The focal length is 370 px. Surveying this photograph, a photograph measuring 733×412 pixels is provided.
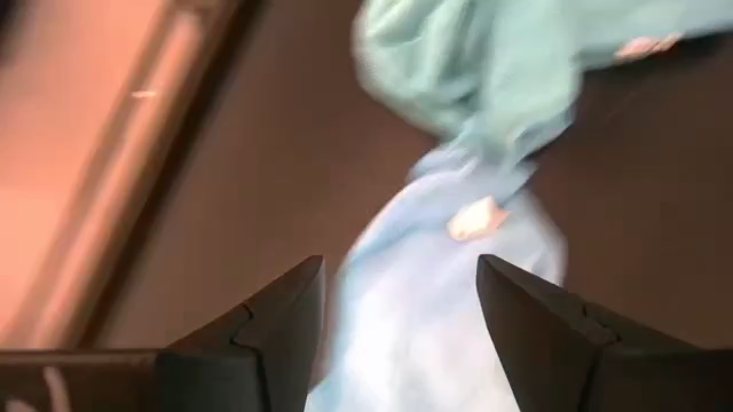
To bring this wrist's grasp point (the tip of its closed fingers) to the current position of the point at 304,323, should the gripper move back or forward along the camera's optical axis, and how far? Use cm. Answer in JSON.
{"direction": "back", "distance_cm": 2.8}

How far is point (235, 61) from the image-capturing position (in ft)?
1.04

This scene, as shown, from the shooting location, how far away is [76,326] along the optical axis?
0.32 metres

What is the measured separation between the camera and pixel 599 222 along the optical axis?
225 mm

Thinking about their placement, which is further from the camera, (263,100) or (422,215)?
(263,100)

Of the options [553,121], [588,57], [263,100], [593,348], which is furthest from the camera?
[263,100]

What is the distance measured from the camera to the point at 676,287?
0.689 feet

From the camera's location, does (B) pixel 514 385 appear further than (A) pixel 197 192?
No

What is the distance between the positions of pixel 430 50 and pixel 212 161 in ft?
0.65

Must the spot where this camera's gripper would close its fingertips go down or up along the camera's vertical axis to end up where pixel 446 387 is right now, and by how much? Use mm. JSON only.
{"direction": "down", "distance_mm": 90}

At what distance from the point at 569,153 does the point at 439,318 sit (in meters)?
0.13

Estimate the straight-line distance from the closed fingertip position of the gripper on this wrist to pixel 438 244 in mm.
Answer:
136

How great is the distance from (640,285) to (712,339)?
0.141 feet

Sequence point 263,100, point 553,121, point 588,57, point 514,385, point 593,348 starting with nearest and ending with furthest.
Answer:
point 593,348 → point 514,385 → point 553,121 → point 588,57 → point 263,100

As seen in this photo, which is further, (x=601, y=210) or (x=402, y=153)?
(x=402, y=153)

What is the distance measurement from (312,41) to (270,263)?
17.9cm

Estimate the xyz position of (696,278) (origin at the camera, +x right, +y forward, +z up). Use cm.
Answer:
(18.6, 20.8, -3.9)

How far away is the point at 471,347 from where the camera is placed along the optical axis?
0.23 meters

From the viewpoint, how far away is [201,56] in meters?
0.31

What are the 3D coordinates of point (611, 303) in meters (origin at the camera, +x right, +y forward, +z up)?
(0.144, 0.218, -0.056)

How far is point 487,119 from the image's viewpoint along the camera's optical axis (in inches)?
8.51

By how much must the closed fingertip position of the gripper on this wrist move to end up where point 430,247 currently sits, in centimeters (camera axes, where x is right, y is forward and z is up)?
(3.0, 13.3, -0.6)

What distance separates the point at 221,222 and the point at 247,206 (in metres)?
0.03

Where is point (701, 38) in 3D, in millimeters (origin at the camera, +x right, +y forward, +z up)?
(199, 220, 102)

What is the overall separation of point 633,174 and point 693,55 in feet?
0.26

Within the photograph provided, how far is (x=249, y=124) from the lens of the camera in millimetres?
305

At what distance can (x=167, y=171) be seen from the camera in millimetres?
324
